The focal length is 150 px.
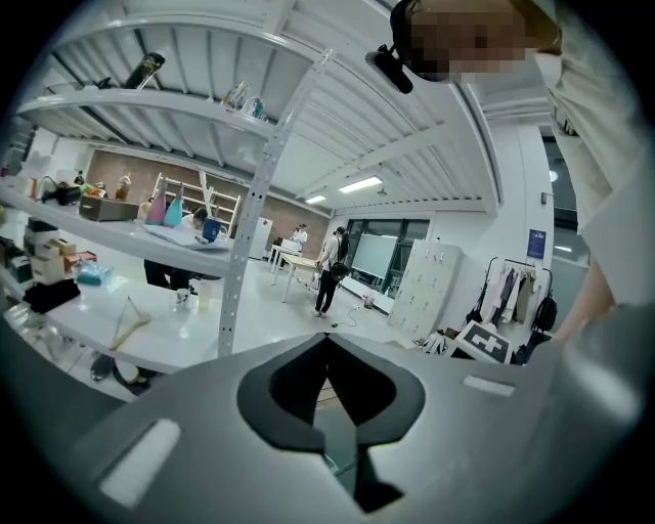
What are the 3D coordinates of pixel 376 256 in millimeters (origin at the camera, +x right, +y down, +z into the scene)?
(1455, -82, 4552)

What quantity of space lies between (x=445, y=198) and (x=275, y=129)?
3683 millimetres

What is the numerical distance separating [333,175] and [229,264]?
3.52 metres

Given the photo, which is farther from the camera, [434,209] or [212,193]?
[212,193]

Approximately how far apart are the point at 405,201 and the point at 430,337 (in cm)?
319.6

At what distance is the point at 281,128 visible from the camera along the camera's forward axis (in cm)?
36.7

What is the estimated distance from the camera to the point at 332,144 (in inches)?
91.18

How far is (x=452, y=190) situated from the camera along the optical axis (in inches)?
93.11

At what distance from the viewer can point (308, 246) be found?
5.64 m

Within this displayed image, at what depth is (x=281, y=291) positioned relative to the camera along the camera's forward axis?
3.12 metres

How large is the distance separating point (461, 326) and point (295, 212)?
5.51m

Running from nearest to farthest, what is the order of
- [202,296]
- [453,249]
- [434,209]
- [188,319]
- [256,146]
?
[256,146], [188,319], [202,296], [453,249], [434,209]

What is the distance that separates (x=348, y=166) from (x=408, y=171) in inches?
44.98

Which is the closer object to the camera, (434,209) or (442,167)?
(442,167)

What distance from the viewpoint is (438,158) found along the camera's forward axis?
1.74m

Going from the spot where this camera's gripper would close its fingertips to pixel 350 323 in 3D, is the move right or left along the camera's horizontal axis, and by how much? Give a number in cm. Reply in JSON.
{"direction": "right", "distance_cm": 38.2}

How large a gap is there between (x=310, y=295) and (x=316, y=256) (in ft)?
8.01

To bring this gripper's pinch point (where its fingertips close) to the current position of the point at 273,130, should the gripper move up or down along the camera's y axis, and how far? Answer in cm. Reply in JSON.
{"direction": "up", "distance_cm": 42.9}

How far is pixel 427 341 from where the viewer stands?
80.21 inches

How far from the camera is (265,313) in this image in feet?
6.69

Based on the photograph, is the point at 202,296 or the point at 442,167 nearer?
the point at 202,296

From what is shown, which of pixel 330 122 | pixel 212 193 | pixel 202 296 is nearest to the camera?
pixel 202 296

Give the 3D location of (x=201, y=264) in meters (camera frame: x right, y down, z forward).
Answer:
(-0.345, 0.015, 0.351)

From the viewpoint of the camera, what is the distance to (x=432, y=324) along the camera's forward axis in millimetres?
2285

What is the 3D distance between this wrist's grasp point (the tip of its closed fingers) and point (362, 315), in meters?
3.30

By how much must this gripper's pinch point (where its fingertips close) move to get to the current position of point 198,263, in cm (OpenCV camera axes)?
(-36.0, -4.1, 23.7)

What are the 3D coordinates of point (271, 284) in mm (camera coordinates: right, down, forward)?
(-1263, 561, 3327)
